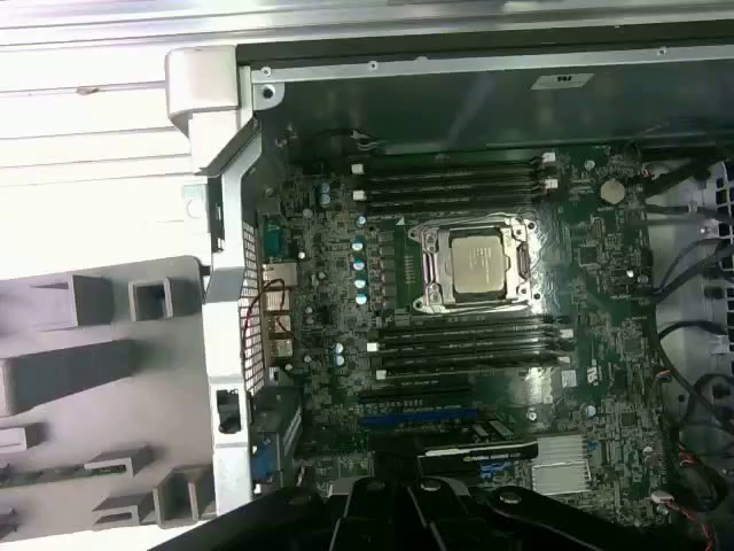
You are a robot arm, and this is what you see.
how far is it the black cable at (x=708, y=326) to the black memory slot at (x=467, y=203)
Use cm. 21.8cm.
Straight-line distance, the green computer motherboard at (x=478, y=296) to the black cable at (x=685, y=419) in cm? 19.3cm.
